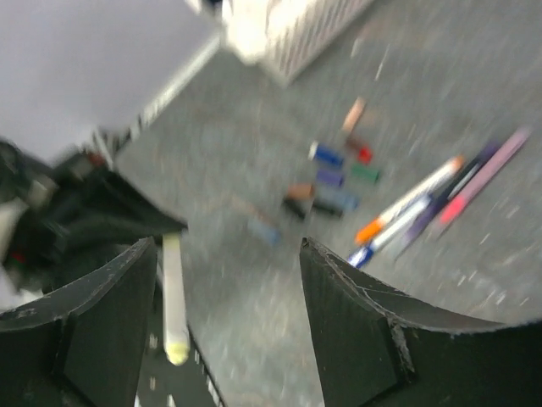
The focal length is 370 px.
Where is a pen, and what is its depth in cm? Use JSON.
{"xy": [449, 169], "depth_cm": 35.2}
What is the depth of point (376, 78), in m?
0.418
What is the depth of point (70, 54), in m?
0.554
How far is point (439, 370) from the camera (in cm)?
5.3
